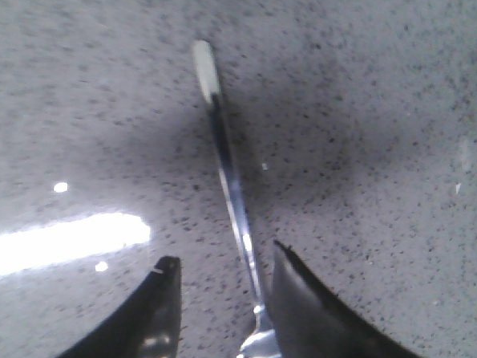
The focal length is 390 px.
the fork along-axis offset from the fingertips (m): 0.064
planar gripper move to the fork (m; count right and up as positive): 0.017, -0.092
